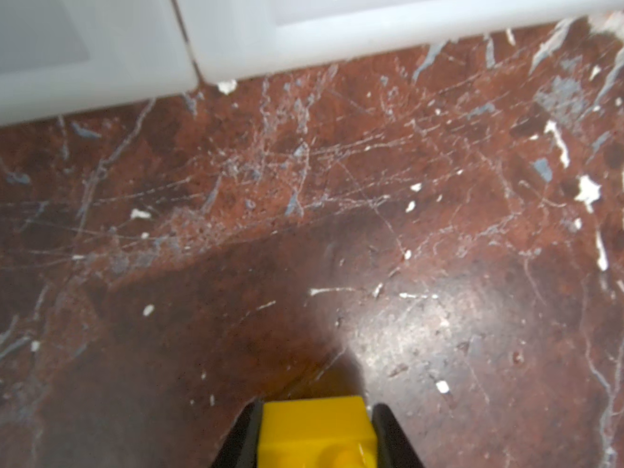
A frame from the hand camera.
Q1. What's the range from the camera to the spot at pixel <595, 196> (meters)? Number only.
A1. 0.112

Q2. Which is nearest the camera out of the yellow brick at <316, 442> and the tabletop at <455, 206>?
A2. yellow brick

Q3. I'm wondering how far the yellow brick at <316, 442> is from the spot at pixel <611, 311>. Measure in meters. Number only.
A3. 0.119

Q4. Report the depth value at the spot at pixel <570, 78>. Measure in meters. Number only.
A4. 0.108

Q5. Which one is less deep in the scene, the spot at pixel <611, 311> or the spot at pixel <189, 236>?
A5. spot at pixel <189, 236>

